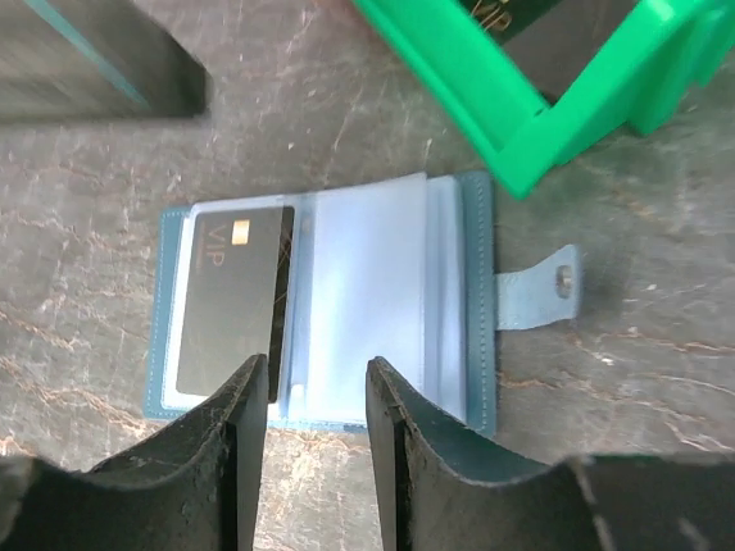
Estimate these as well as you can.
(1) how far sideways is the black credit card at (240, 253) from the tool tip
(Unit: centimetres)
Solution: Around 3.4 cm to the left.
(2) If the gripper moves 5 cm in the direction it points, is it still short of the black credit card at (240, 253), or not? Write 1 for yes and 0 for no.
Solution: 1
